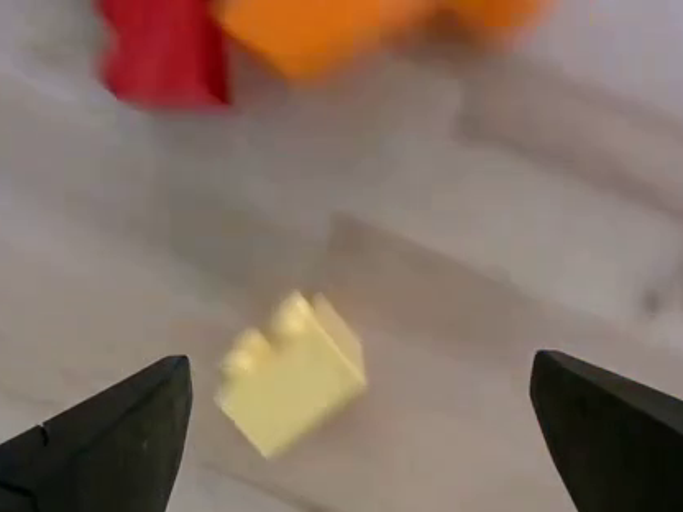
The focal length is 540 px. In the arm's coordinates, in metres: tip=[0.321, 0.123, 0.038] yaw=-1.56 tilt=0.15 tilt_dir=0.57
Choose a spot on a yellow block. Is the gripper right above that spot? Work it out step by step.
Yellow block: pixel (296, 376)
Going straight down, the gripper lands at: (375, 318)
Gap right in the picture: about -0.018 m
Gap up in the picture: about -0.006 m
Picture right, in the arm's axes = (cos(yaw), sin(yaw)) = (cos(-1.56), sin(-1.56)) = (0.011, -1.000)
Picture up, in the arm's axes = (-sin(yaw), cos(yaw)) = (1.000, 0.011)
Move = gap right * picture right + gap up * picture up = -0.018 * (0.011, -1.000) + (-0.006) * (1.000, 0.011) = (-0.006, 0.018) m
Target = tip + move = (0.321, 0.123) + (-0.006, 0.018) = (0.315, 0.141) m
Distance to move = sqrt((-0.006)^2 + 0.018^2) = 0.019 m
Lined up (within 0.02 m)? 0.019 < 0.02, so yes
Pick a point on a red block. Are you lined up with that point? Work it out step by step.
Red block: pixel (165, 63)
Going straight down, the gripper lands at: (375, 318)
Gap right in the picture: about -0.045 m
Gap up in the picture: about 0.063 m
Picture right, in the arm's axes = (cos(yaw), sin(yaw)) = (cos(-1.56), sin(-1.56)) = (0.011, -1.000)
Picture up, in the arm's axes = (-sin(yaw), cos(yaw)) = (1.000, 0.011)
Move = gap right * picture right + gap up * picture up = -0.045 * (0.011, -1.000) + 0.063 * (1.000, 0.011) = (0.063, 0.046) m
Target = tip + move = (0.321, 0.123) + (0.063, 0.046) = (0.384, 0.169) m
Distance to move = sqrt(0.063^2 + 0.046^2) = 0.078 m
Lined up (within 0.02 m)? 0.078 >= 0.02, so no
